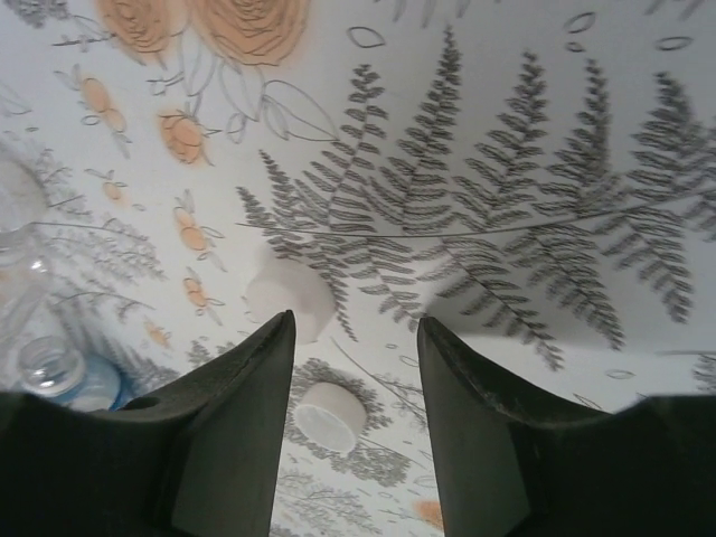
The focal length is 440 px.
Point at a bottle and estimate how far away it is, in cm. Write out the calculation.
Position in the image: (75, 380)
Edges: (18, 355), (123, 393)
Apparent size = √((123 − 18)² + (393 − 355)²) = 112 px
Real size ≈ 6.5 cm
Depth = focal length × real size ÷ apparent size = 440 × 6.5 ÷ 112 = 25.5 cm
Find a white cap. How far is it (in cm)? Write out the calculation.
Position in the image: (329, 414)
Edges: (301, 401), (360, 431)
Apparent size = √((360 − 301)² + (431 − 401)²) = 66 px
Real size ≈ 2.8 cm
Depth = focal length × real size ÷ apparent size = 440 × 2.8 ÷ 66 = 18.7 cm
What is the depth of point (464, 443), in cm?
8.2
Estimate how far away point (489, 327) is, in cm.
13.8
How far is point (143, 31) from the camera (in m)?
0.13
